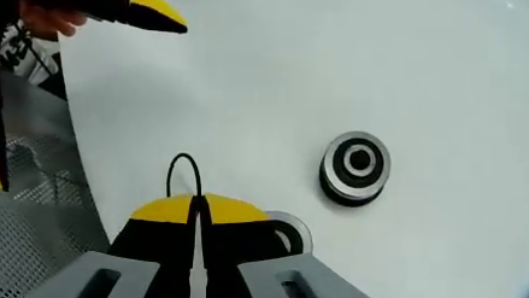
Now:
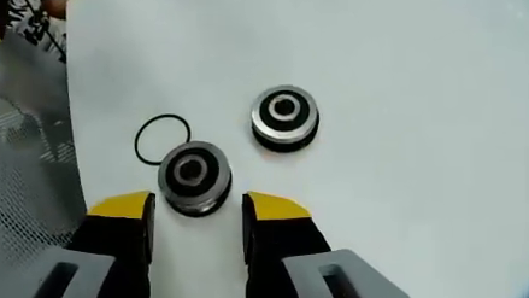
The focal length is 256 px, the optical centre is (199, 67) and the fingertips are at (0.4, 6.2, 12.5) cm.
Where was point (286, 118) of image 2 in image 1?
[362, 173]
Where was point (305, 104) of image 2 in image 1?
[379, 154]
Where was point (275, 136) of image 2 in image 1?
[349, 193]
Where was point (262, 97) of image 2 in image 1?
[332, 147]
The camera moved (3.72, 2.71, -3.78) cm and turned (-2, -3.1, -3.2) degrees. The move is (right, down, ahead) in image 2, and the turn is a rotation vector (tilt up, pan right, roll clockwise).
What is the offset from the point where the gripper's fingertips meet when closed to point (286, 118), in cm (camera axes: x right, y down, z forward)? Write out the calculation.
Match in image 1: (362, 173)
Lens distortion: too large to triangulate
Depth by eye: about 14.0 cm
Right of the camera: about 5.0 cm
Down from the camera: about 3.0 cm
Offset = (right, down, depth) - fingertips = (5.0, 3.0, 14.0) - (0.4, 6.2, 12.5) = (4.6, -3.2, 1.5) cm
Between the fingers? no
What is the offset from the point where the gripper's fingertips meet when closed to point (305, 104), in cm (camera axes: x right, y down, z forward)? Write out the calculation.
Match in image 1: (379, 154)
Lens distortion: too large to triangulate
Depth by eye: about 14.6 cm
Right of the camera: about 6.5 cm
Down from the camera: about 2.3 cm
Offset = (right, down, depth) - fingertips = (6.5, 2.3, 14.6) - (0.4, 6.2, 12.5) = (6.1, -3.9, 2.1) cm
Between the fingers? no
